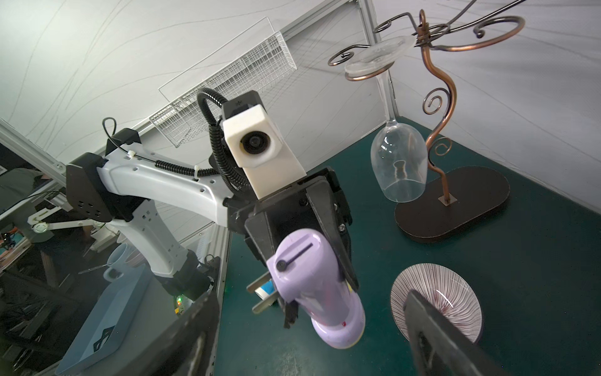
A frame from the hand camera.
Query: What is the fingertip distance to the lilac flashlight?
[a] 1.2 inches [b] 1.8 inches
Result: a
